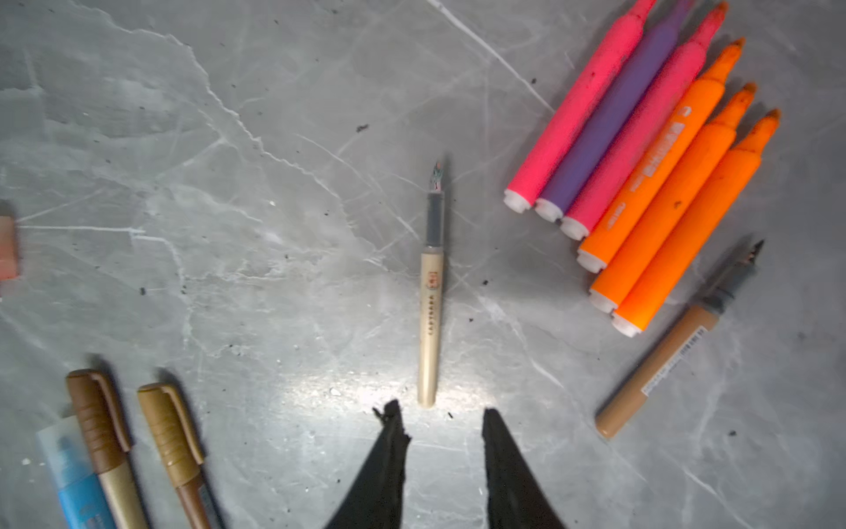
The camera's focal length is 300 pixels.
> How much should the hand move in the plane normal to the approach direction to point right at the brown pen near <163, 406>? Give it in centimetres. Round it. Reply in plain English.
The sideways and vertical offset from the gripper's axis to the brown pen near <163, 406> is 16 cm to the left and 6 cm down.
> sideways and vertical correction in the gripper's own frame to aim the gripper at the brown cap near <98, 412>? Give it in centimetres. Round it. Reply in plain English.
The in-plane displacement from the gripper axis to the brown cap near <98, 412> amounts to 20 cm to the left and 7 cm down.
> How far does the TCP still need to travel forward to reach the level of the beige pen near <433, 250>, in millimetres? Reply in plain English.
The beige pen near <433, 250> lies ahead of the gripper tips, along the gripper axis, by 84 mm.
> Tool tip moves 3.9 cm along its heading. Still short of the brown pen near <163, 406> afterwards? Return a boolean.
True
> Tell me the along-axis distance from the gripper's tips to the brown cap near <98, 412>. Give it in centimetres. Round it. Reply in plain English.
Along the tool axis, the brown cap near <98, 412> sits beyond the tool tip by 5 cm.
